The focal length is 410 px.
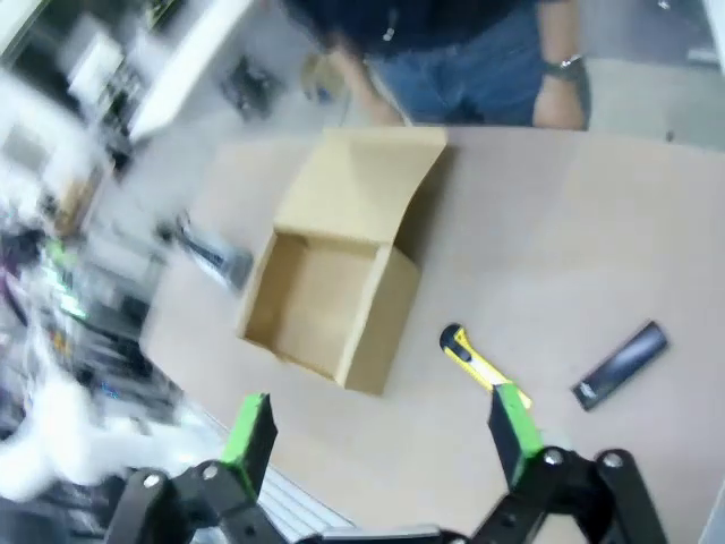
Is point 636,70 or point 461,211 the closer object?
point 461,211

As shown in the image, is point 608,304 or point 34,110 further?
point 34,110

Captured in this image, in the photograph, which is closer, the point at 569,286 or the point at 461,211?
the point at 569,286

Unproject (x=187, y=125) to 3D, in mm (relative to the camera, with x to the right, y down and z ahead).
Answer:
(-1694, -1484, 3502)

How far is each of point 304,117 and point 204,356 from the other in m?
1.970

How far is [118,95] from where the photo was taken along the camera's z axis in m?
3.619

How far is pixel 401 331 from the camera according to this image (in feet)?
1.796

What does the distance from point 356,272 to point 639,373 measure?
0.422 m

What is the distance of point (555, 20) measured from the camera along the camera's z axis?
473mm

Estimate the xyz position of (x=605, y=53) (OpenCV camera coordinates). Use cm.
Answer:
(102.0, -95.2, 132.9)

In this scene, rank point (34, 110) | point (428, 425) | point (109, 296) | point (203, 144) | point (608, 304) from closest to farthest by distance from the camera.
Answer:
point (608, 304), point (428, 425), point (109, 296), point (203, 144), point (34, 110)

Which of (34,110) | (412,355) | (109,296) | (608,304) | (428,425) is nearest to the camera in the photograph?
(608,304)

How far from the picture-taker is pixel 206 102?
11.201 ft

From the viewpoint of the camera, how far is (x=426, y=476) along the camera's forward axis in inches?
18.11

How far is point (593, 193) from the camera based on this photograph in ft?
1.482

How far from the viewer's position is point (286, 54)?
276.7 cm

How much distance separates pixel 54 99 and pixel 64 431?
5538mm

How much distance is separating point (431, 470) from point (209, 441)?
2.160 feet

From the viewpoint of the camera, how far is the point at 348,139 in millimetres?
652

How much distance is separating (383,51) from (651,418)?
631mm

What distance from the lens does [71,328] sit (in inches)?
71.30

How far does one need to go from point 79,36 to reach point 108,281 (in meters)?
4.240

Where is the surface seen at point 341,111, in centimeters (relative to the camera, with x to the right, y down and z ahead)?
(-12.6, -96.1, 221.0)
